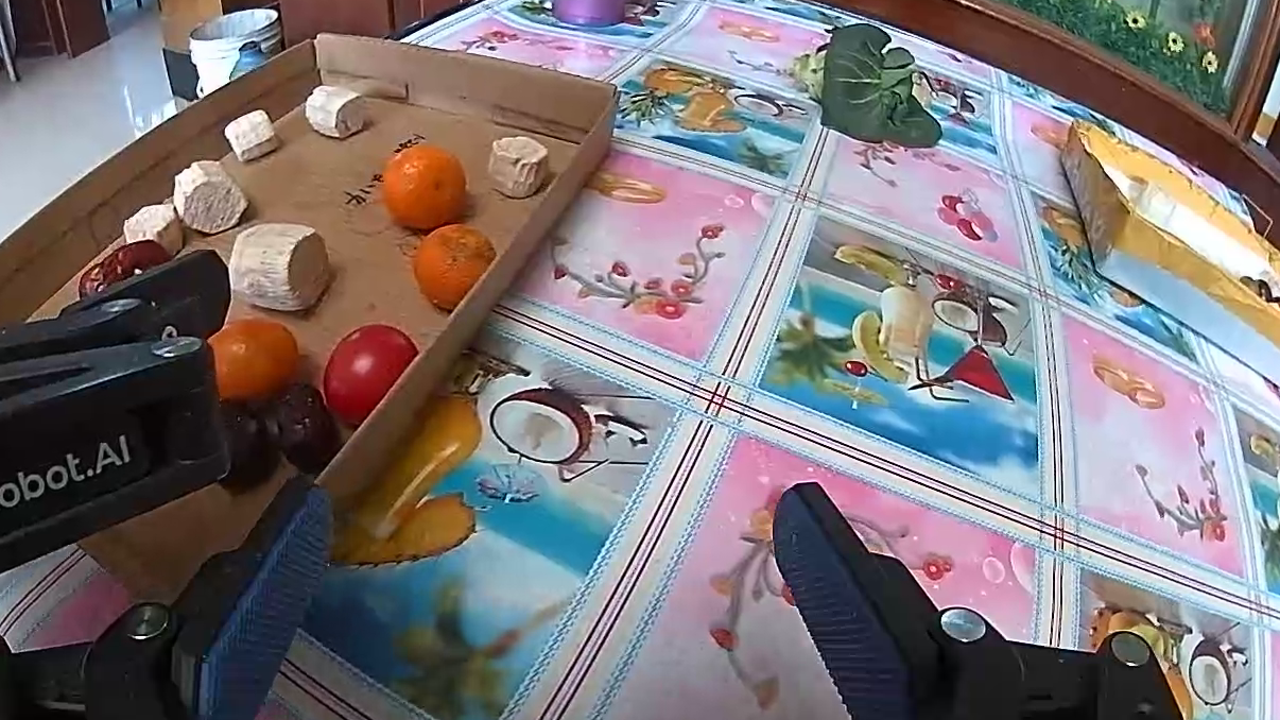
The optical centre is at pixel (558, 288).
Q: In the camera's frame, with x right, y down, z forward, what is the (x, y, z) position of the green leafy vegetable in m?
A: (0.214, -0.146, 0.375)
